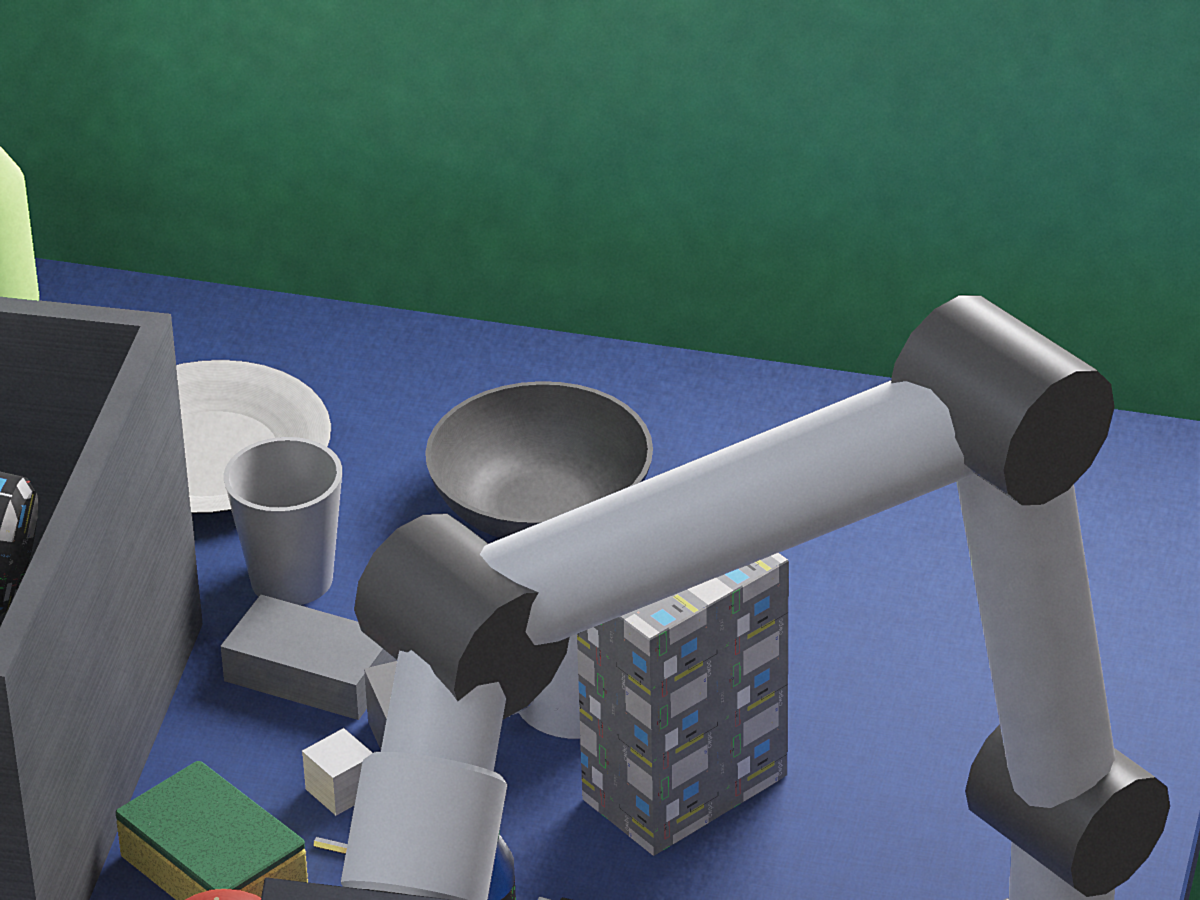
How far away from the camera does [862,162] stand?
2684 mm

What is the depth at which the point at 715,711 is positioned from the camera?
2.31 m

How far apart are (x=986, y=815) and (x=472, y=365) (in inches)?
24.54

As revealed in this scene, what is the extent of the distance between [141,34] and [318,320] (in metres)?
0.22

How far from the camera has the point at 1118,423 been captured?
2625mm

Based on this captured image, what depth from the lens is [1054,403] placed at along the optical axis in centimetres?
192.9

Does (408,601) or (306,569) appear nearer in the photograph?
(408,601)

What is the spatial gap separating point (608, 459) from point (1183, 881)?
46.3cm

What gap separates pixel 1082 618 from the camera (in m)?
2.05

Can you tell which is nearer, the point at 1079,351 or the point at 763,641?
the point at 763,641

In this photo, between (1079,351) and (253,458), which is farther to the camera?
(1079,351)

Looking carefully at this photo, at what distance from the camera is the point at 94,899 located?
2.32m

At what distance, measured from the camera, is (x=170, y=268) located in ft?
9.45

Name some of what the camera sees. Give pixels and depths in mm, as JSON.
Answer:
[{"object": "sponge", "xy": [206, 837], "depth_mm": 2310}, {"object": "box", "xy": [687, 704], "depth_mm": 2294}]

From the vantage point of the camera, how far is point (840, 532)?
2.55 metres

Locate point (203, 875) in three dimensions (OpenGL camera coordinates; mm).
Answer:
(-207, -222, -2287)

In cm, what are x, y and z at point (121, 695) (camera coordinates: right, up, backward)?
(-25.6, -13.1, -234.3)

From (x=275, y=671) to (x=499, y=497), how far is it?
0.683 ft
